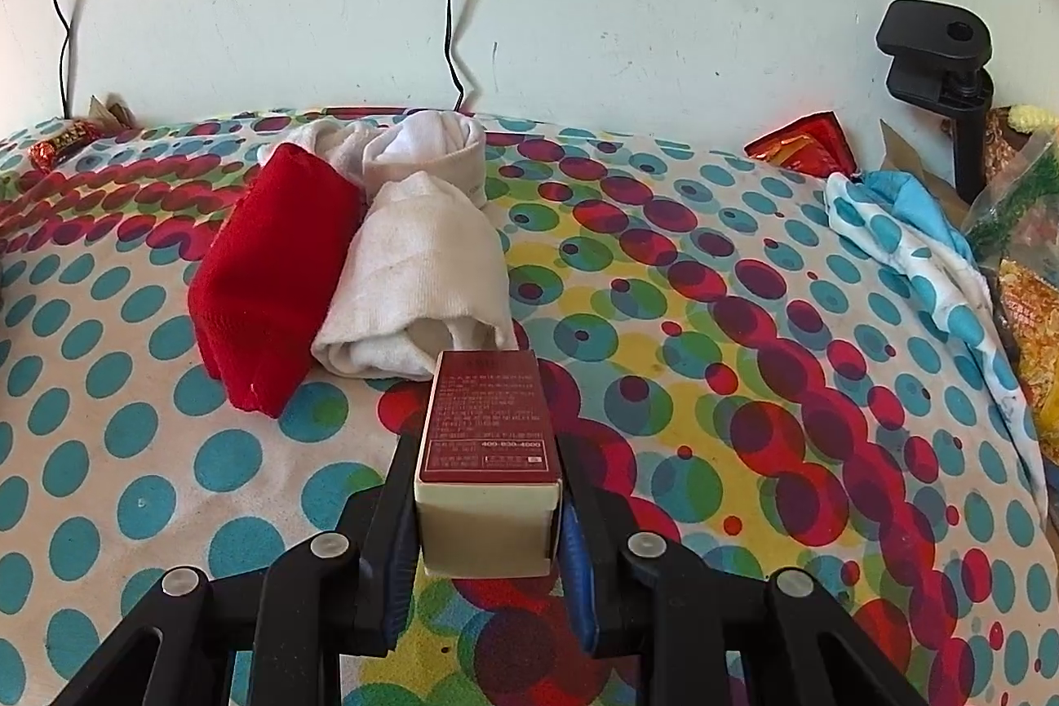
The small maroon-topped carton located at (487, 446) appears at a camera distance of 102 mm.
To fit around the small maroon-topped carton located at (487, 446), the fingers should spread 29 mm.
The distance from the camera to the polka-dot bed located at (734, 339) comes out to 187 mm.
